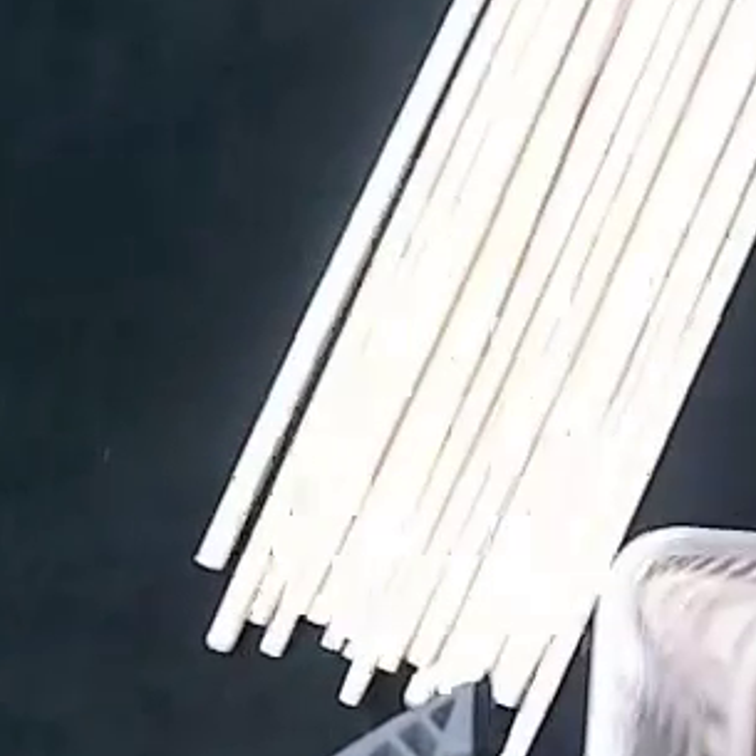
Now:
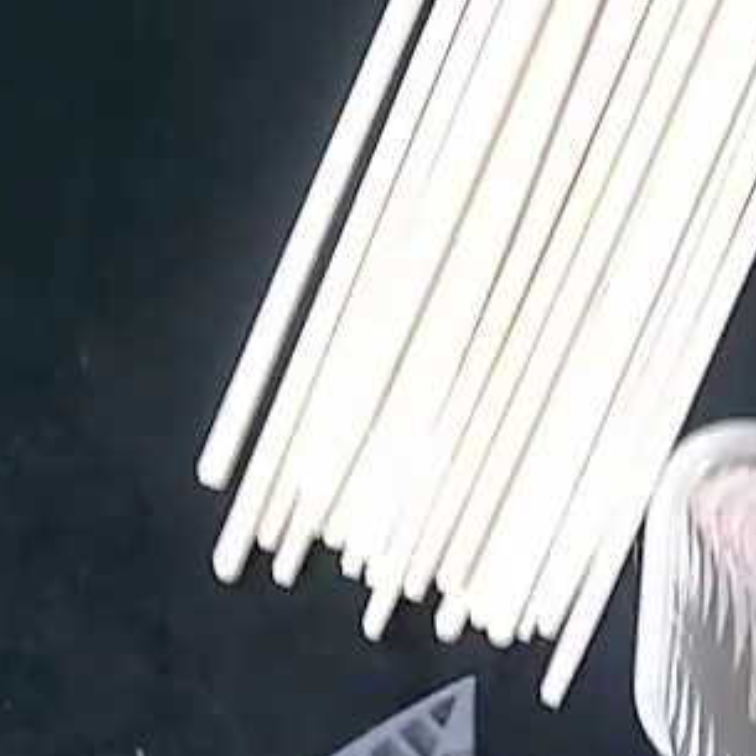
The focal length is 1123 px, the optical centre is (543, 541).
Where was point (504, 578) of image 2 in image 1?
[470, 653]
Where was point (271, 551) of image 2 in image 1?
[262, 626]
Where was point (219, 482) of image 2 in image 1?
[218, 562]
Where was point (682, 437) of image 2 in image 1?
[628, 540]
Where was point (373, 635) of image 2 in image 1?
[351, 702]
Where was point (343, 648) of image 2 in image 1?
[324, 715]
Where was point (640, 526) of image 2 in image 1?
[591, 615]
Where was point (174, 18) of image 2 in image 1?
[197, 164]
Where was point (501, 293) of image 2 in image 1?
[474, 403]
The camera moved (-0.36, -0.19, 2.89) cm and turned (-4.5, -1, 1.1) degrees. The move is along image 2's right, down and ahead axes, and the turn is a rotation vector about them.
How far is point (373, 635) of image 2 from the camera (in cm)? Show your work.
Match in image 1: (351, 702)
Lens distortion: small
Without the rotation = (351, 702) rotated by (4.5, 1, -1.1) degrees = (375, 616)
Shift in y = 616 − 635 = -19 px
Pixels from centre = 616 − 541 = 75 px
Depth = (focal length × move down − pixels from centre × move ahead) ÷ shift = (1123 × (-0.19) − 75 × 2.89) ÷ (-19) = (-213.37 − 216.75) ÷ (-19) = -430.12 ÷ (-19) = 22.6 cm
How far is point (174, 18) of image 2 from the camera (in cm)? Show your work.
Match in image 1: (197, 164)
Lens distortion: small
Without the rotation = (197, 164) rotated by (4.5, 1, -1.1) degrees = (200, 72)
Shift in y = 72 − 18 = 54 px
Pixels from centre = 72 − 541 = -469 px
Depth = (focal length × move down − pixels from centre × move ahead) ÷ shift = (1123 × (-0.19) − (-469) × 2.89) ÷ 54 = (-213.37 − (-1355.41)) ÷ 54 = 1142.04 ÷ 54 = 21.1 cm
